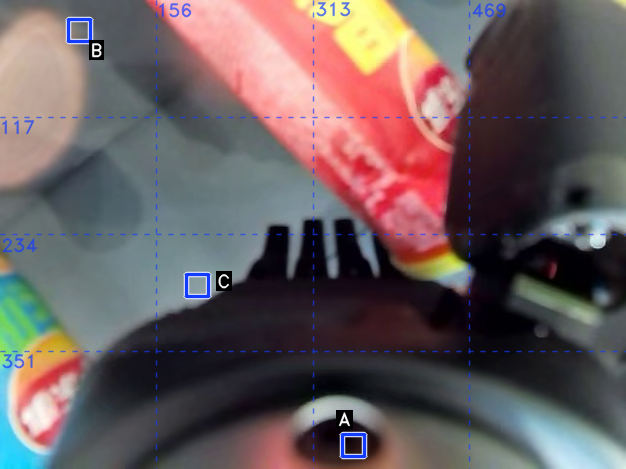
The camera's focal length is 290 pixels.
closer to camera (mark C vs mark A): mark A
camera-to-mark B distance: 143 millimetres
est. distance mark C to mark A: 264 millimetres
